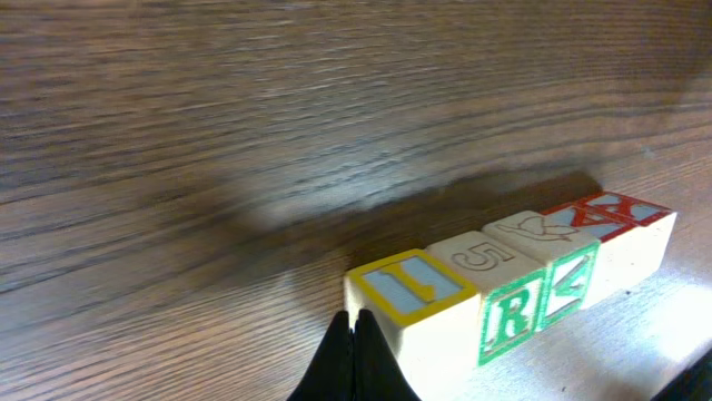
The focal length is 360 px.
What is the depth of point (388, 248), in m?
0.122
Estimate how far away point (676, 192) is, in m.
0.232
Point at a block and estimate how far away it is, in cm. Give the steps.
Position in the image: (507, 276)
Endpoints: (474, 232), (523, 341)
Size in the image = sqrt((523 - 474)**2 + (341 - 232)**2) = 120 px
Physical size ~ 4.0 cm
Depth = focal length * physical size / size in the image = 360 * 4.0 / 120 = 12.0 cm
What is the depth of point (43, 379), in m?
0.081
